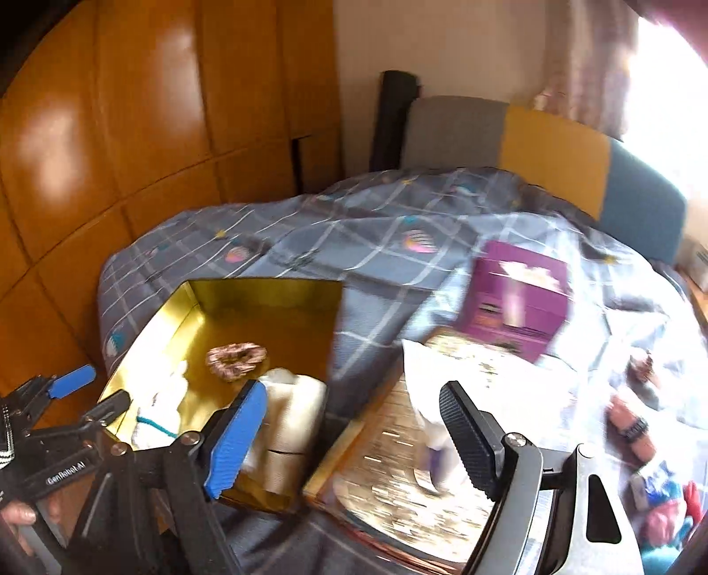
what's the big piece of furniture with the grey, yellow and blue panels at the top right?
a padded headboard

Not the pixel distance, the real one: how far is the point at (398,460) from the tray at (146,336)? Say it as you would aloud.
Thirty-six centimetres

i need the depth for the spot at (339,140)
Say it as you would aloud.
One hundred twenty-six centimetres

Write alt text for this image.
Black grippers reach over a bed holding a gold-lined box, a purple tissue box and assorted small items.

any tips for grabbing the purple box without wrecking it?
Grip the sides gently, don't crush it.

